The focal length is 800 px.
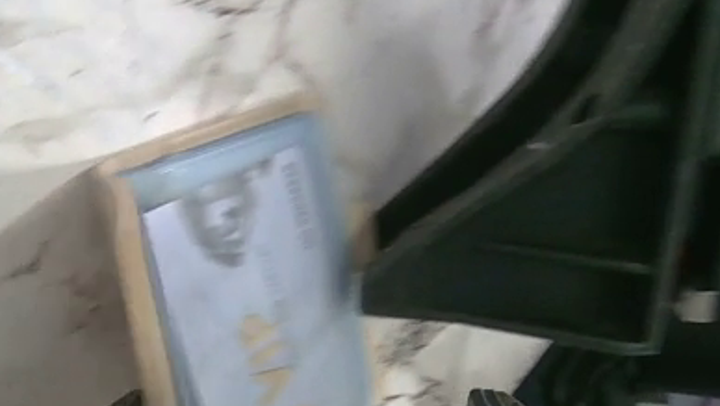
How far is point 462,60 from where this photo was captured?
0.32 metres

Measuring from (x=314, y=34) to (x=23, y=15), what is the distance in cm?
9.4

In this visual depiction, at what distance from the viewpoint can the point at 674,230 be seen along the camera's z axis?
0.659 feet

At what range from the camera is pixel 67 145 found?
0.614ft

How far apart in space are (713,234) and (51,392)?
169 mm

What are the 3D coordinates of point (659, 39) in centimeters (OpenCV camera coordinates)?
(6.7, -3.6, 18.6)

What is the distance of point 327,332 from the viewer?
0.23m

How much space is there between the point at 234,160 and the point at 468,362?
0.509 ft

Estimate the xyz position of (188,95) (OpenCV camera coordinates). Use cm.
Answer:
(-4.5, -2.7, 21.5)

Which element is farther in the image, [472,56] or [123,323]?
[472,56]

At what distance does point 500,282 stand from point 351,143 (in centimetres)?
7.3

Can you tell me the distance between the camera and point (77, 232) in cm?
18.8

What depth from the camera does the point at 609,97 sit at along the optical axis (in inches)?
7.58

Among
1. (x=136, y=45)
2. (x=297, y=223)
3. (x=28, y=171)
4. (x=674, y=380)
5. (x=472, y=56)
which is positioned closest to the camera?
(x=28, y=171)

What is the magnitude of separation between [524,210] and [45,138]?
11.9cm

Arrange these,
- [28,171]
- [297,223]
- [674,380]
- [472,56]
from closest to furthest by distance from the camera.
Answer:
[28,171], [297,223], [472,56], [674,380]

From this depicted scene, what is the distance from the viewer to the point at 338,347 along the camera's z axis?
9.30 inches

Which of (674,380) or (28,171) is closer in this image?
(28,171)

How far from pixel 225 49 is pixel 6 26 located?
0.203ft

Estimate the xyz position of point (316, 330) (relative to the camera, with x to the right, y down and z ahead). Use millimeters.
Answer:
(-13, 37, 228)

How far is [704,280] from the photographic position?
20.9 cm

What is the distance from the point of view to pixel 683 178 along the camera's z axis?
0.20m

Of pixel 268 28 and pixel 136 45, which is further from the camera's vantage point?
pixel 268 28
